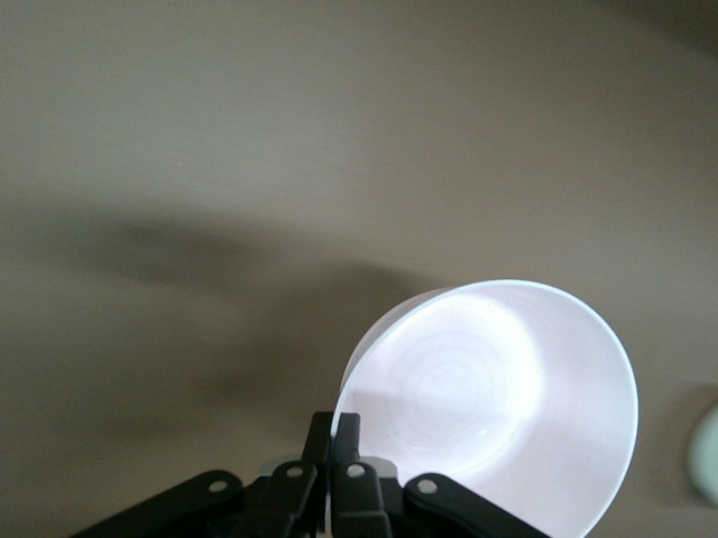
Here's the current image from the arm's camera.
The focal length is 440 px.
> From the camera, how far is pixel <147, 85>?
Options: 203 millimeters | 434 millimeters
203 millimeters
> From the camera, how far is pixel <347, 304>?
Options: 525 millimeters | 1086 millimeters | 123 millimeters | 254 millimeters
254 millimeters
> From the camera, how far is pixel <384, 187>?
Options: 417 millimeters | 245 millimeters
245 millimeters
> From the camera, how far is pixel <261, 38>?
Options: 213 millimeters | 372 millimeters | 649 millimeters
213 millimeters
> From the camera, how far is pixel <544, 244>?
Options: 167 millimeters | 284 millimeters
284 millimeters
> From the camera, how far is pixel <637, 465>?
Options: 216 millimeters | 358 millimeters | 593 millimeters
358 millimeters
